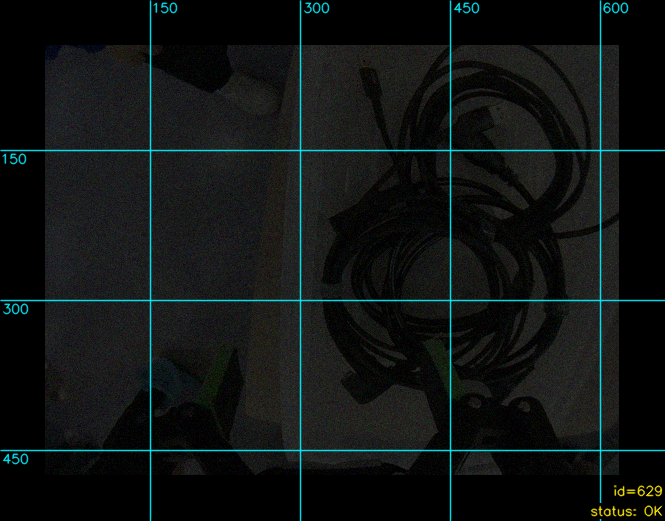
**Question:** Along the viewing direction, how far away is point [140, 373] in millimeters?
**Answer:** 1219

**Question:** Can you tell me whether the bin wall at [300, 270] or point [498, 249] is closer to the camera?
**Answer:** bin wall at [300, 270]

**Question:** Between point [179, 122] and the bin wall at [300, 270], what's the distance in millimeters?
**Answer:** 1158

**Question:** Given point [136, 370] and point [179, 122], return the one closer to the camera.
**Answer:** point [179, 122]

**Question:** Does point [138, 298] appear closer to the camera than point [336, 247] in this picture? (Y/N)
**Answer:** N

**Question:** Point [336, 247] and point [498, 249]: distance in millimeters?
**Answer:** 139

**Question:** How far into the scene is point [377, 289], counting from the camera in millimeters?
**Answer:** 260

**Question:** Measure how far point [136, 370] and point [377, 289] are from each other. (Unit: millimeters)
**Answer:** 1394

